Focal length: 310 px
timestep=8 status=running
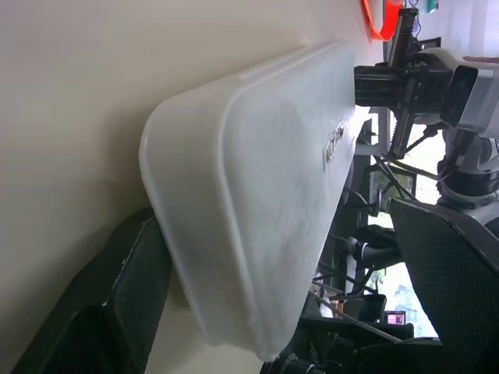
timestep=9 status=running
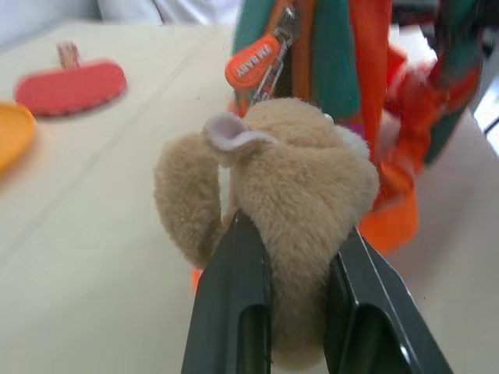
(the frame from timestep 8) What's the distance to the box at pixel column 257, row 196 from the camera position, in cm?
7.4 centimeters
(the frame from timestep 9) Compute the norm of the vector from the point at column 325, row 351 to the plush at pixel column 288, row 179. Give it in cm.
3.9 centimeters
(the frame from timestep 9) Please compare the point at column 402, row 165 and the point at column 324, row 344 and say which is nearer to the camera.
The point at column 324, row 344
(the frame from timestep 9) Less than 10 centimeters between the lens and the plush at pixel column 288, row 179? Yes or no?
Yes
